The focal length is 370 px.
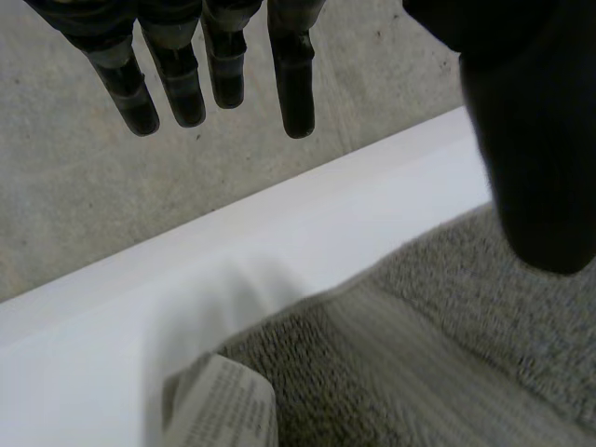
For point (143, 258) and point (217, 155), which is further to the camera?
point (217, 155)

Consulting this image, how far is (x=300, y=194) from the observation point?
1.505 feet

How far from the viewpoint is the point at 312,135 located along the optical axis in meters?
0.54

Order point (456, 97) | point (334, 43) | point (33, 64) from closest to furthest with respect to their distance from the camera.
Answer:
point (33, 64) → point (334, 43) → point (456, 97)

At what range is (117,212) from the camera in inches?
18.21

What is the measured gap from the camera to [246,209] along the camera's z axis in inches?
18.31

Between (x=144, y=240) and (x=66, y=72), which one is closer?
(x=66, y=72)

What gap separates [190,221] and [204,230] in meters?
0.07

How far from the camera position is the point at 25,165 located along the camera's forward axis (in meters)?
0.41

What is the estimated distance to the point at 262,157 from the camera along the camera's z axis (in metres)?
0.52

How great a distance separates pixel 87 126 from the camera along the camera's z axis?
42.9cm

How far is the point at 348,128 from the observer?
22.11 inches

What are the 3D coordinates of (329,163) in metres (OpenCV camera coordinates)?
(0.045, -0.095, 0.548)

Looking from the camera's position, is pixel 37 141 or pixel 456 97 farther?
pixel 456 97

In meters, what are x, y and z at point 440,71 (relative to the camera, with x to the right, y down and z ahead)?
(0.236, -0.258, 0.602)

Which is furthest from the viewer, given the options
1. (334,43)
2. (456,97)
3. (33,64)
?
(456,97)

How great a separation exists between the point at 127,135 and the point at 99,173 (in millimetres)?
58

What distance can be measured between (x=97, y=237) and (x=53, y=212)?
0.06 meters

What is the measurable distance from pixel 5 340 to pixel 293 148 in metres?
0.40

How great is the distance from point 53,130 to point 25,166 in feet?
0.17

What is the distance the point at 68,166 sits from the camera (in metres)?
0.43

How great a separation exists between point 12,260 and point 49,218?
0.212 feet

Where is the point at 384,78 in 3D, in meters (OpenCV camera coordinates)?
(0.132, -0.230, 0.566)
